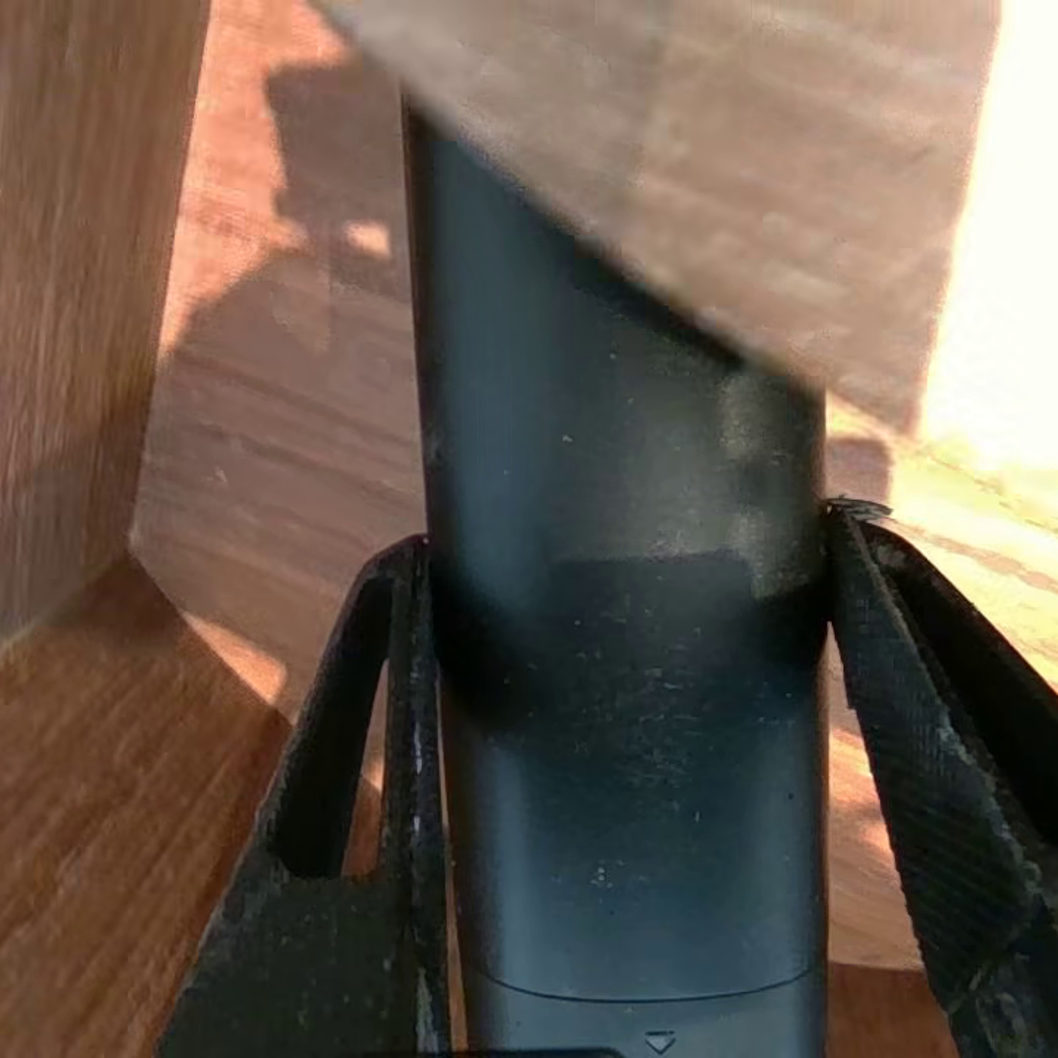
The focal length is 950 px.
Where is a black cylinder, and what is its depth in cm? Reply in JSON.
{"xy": [623, 445], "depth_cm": 9.4}
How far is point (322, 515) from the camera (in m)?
0.20
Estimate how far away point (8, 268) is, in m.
0.13
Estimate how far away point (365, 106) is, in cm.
15.9
